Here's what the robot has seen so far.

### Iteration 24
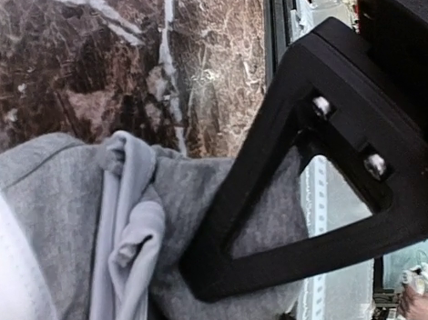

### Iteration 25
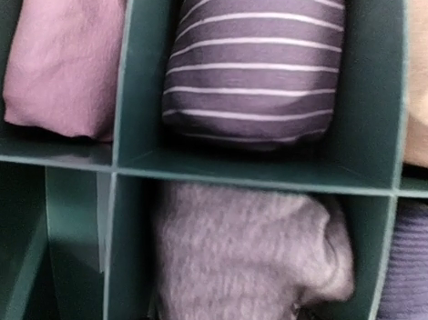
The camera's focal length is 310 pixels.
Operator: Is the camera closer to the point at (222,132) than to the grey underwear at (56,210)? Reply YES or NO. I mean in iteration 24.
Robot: NO
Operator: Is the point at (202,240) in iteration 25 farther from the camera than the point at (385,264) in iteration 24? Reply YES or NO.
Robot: NO
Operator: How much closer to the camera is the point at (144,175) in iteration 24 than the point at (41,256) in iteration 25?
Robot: 1.8 inches
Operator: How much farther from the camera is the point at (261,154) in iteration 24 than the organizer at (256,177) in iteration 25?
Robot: 0.9 inches
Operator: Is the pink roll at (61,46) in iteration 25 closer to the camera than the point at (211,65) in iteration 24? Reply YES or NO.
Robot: YES
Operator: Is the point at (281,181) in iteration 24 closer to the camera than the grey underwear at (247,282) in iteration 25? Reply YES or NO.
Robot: NO
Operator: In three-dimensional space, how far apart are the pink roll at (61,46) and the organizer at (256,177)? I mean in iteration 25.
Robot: 2.8 inches
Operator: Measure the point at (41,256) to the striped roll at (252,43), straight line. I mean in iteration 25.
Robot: 5.2 inches
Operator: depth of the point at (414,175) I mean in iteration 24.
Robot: 2.4 inches
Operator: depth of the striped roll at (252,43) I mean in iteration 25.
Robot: 2.8 inches
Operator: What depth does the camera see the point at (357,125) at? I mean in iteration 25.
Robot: 3.0 inches
